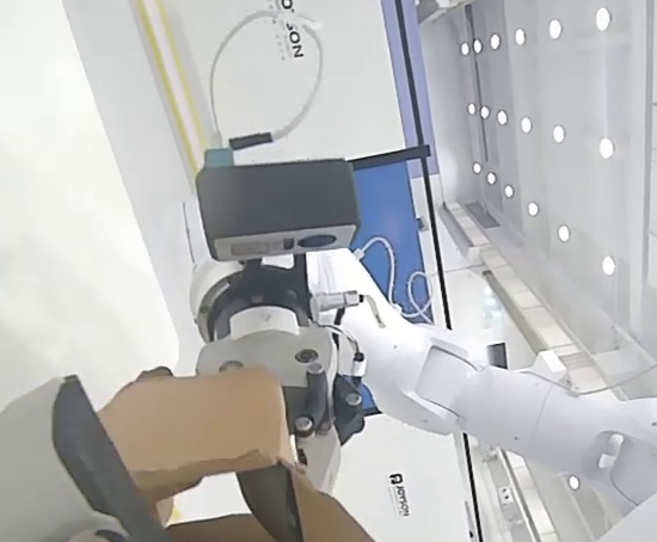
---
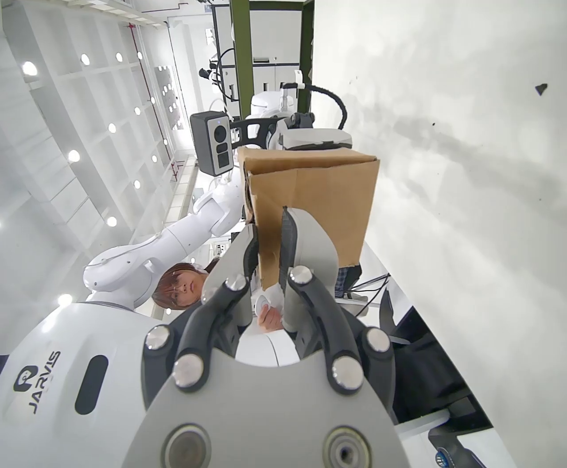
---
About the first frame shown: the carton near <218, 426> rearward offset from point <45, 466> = 0.4 ft
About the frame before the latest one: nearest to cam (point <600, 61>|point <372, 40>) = point <372, 40>
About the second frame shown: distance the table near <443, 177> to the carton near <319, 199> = 0.6 ft
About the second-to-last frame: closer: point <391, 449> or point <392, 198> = point <392, 198>
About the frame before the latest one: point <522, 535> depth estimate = 16.2 ft
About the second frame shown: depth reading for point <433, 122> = 0.7 ft
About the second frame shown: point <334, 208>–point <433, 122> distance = 0.6 ft
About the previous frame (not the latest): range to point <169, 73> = 10.0 ft
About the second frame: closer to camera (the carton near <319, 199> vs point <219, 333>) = point <219, 333>
